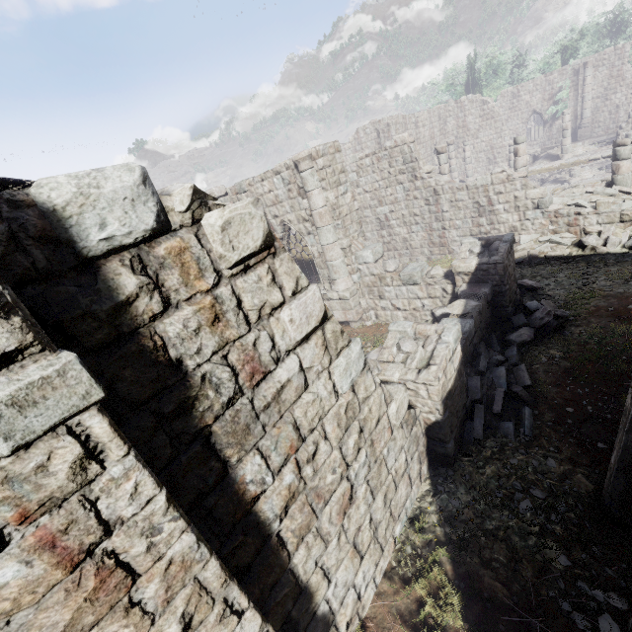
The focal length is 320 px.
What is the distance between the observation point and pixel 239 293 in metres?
2.66

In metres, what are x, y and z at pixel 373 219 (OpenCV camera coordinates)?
(3.21, -5.35, 17.56)

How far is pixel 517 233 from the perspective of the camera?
13.5 m

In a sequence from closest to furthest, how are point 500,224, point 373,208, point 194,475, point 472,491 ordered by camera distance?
point 194,475, point 472,491, point 500,224, point 373,208

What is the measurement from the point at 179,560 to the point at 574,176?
26630mm

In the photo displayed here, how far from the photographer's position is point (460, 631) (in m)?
3.89

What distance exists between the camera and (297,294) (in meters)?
3.19

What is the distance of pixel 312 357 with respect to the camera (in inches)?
134

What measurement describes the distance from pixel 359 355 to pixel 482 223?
1317 cm

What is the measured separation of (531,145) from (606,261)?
32094 millimetres

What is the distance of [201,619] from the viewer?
2.05 m

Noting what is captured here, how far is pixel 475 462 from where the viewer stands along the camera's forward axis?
584 cm

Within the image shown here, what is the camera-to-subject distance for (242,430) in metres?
2.73

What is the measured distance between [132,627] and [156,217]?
2.39 m

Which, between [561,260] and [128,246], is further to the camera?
[561,260]

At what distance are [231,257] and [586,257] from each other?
13568mm

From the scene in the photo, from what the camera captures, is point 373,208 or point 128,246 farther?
point 373,208

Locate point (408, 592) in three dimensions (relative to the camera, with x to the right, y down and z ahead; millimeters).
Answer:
(1309, 3927, 4480)

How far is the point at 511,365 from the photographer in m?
7.66

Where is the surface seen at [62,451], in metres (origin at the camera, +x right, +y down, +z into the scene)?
(-1.18, 0.63, 1.47)

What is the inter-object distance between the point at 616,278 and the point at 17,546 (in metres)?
13.1

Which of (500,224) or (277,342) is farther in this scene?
(500,224)

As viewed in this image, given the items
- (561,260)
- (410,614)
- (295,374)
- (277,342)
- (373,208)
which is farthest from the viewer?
(373,208)
